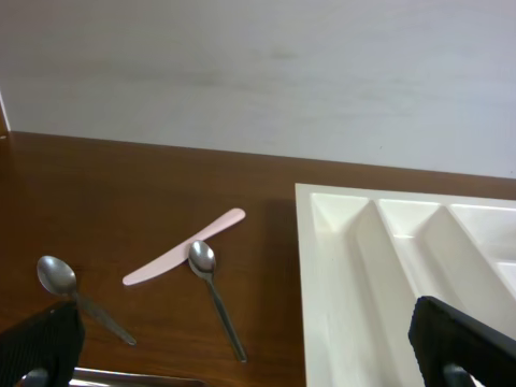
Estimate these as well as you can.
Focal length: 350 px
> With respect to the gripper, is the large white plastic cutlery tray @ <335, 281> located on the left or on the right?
right
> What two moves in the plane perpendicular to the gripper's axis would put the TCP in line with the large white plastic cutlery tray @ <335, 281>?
right 3.5 inches, down 6.5 inches
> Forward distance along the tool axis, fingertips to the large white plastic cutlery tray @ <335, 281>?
about 8.3 inches
